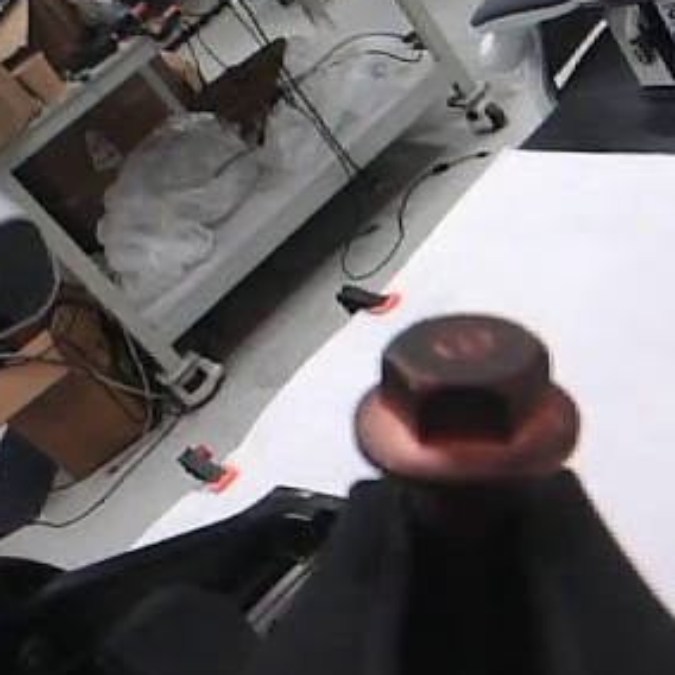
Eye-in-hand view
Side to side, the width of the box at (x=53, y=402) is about 0.29 metres.
